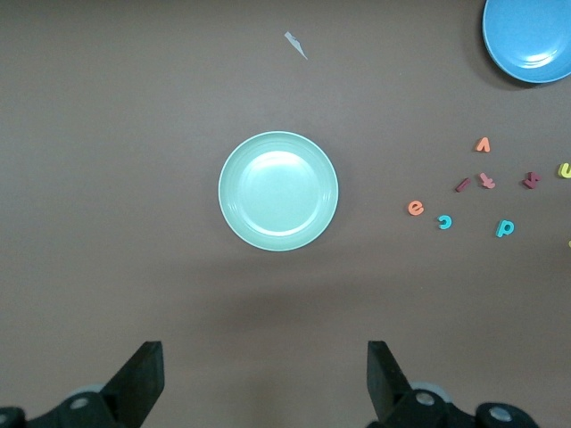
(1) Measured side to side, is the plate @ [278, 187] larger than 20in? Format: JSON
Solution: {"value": false}
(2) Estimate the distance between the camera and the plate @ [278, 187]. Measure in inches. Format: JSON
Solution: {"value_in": 23.2}
